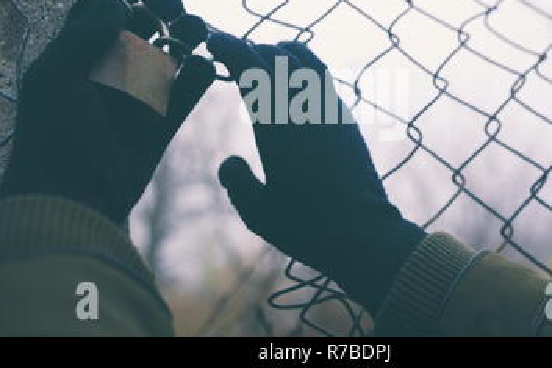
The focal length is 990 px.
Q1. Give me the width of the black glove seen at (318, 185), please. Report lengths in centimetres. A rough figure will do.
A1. 10 cm

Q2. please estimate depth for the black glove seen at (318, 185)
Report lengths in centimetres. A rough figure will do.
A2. 73 cm

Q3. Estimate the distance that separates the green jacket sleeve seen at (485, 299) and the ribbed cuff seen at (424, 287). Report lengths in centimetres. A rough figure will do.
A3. 4 cm

